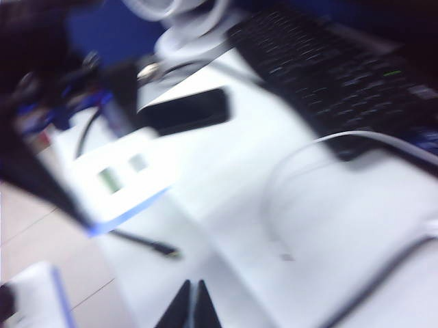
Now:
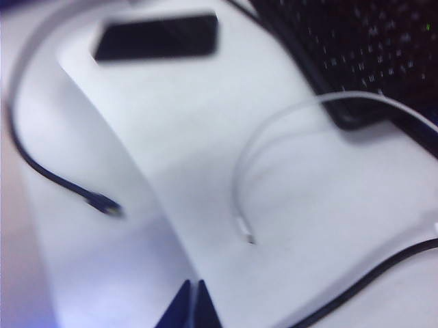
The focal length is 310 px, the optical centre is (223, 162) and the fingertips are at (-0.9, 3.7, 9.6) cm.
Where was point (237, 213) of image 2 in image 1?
[273, 238]
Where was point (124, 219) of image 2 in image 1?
[184, 259]
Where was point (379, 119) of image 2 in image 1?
[372, 147]
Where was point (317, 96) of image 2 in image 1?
[318, 138]
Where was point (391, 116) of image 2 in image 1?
[378, 144]
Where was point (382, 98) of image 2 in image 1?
[366, 134]
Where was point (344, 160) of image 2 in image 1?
[350, 184]
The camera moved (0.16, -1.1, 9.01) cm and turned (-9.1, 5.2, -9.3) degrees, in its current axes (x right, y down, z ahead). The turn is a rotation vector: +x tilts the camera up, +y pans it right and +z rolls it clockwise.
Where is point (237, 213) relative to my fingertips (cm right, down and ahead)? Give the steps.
Match in image 1: (273, 238)
Lens distortion: small
With the camera's turn undone = (273, 238) rotated by (9.1, -5.2, 9.3) degrees = (235, 192)
Parallax in y = 192 - 213 = -21 px
Pixels from centre = 192 - 162 = 30 px
Depth = (focal length * move down - pixels from centre * move ahead) / parallax = (310 * (-1.1) - 30 * 9.01) / (-21) = (-341 - 270.3) / (-21) = -611.3 / (-21) = 29.1 cm
Right of the camera = (x - centre x) * depth / focal length = (237 - 223) * 29.1 / 310 = 1.3 cm
Down from the camera = (y - centre y) * depth / focal length = (213 - 162) * 29.1 / 310 = 4.8 cm
From the fingertips = (right, down, depth) - fingertips = (1.3, 4.8, 29.1) - (-0.9, 3.7, 9.6) = (2.2, 1.1, 19.5) cm
Between the fingers? no
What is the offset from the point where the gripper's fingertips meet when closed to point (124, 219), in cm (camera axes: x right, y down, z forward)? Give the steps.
Match in image 1: (184, 259)
Lens distortion: small
With the camera's turn undone = (184, 259) rotated by (9.1, -5.2, 9.3) degrees = (146, 199)
Parallax in x = 146 - 124 = 22 px
Pixels from centre = 146 - 223 = -77 px
Depth = (focal length * move right - pixels from centre * move ahead) / parallax = (310 * 0.16 - (-77) * 9.01) / 22 = (49.6 - (-693.77)) / 22 = 743.37 / 22 = 33.8 cm
Right of the camera: about -10.6 cm
Down from the camera: about 6.1 cm
From the fingertips = (right, down, depth) - fingertips = (-10.6, 6.1, 33.8) - (-0.9, 3.7, 9.6) = (-9.7, 2.4, 24.2) cm
Between the fingers? no
